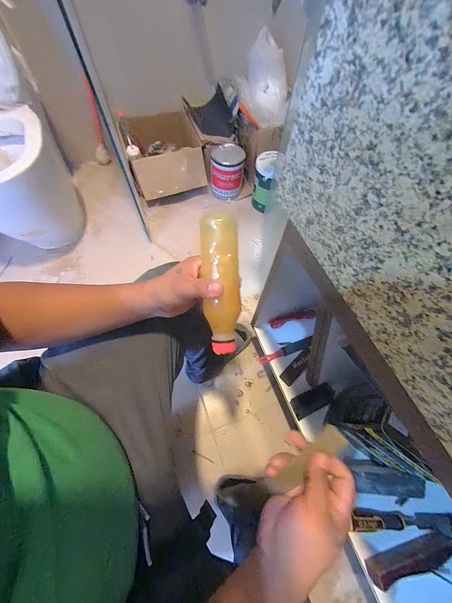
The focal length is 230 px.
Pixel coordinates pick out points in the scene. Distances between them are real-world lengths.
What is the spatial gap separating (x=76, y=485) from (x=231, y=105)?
1554 mm

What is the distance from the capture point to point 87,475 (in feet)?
0.801

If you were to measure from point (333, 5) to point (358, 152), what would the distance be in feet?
0.322

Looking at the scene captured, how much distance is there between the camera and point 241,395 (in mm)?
815

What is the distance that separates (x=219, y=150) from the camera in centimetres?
111.9

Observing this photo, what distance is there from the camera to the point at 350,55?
0.531 feet

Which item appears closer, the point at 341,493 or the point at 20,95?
the point at 341,493

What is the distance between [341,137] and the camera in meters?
0.190

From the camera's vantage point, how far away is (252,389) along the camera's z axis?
0.823 metres

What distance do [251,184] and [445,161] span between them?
1225 mm

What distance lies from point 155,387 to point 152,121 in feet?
5.146

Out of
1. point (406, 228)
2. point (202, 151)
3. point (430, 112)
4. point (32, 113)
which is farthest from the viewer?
point (202, 151)

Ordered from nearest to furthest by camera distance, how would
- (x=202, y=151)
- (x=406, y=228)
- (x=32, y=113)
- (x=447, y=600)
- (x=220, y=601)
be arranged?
(x=406, y=228), (x=220, y=601), (x=447, y=600), (x=32, y=113), (x=202, y=151)

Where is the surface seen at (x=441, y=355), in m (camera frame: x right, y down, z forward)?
(0.158, 0.040, 0.169)

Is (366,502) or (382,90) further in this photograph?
(366,502)

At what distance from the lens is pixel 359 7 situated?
0.488ft

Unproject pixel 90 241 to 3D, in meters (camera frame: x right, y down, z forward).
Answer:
(-0.654, -0.289, 1.116)

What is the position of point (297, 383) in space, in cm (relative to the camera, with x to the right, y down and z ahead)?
(20.6, 23.9, 66.7)

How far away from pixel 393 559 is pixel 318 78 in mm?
869

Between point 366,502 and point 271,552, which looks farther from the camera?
point 366,502

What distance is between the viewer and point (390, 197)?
0.551ft

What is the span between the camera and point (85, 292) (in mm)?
329

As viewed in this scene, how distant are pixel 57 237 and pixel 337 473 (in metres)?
1.251
